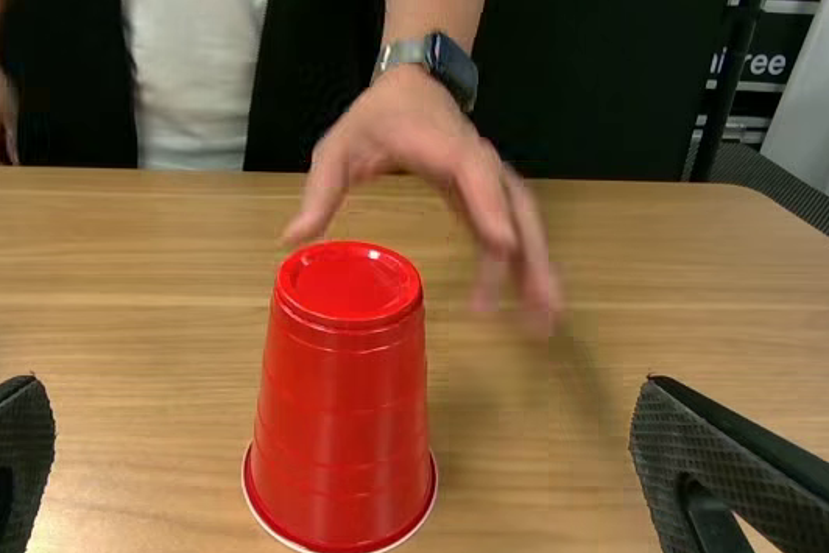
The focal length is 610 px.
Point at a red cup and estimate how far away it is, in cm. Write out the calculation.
Location: (340, 468)
Edges: (259, 399), (426, 399)
Size in the image = 426 - 259 = 167 px
True size ~ 7.3 cm
Depth = focal length * true size / size in the image = 610 * 7.3 / 167 = 26.7 cm
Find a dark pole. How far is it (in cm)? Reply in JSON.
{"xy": [717, 112], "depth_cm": 105.8}
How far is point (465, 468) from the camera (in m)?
0.308
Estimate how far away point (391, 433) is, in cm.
25.3
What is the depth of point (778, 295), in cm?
45.9
